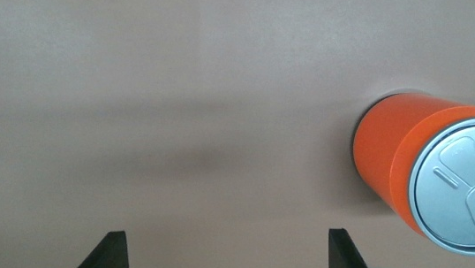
How much approach distance remains between the fingertips and the can? (in cm) Number only.
21.3
How far left/right must the TCP travel to sit in line with the can? (in cm)
23.4 right
How far across, left or right, is the grey lid from the jaws? (in cm)
26.1 right
i need the depth for the grey lid
(in cm) Number only.
38.4
